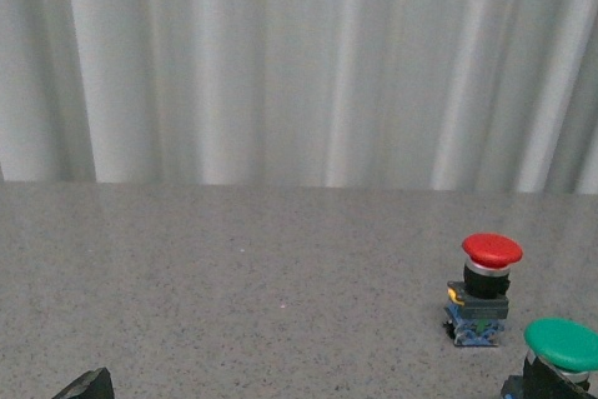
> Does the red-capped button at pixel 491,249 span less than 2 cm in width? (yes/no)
no
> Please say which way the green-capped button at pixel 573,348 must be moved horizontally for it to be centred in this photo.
left
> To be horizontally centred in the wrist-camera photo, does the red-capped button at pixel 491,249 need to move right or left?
left
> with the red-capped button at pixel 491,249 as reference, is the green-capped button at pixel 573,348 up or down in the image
down
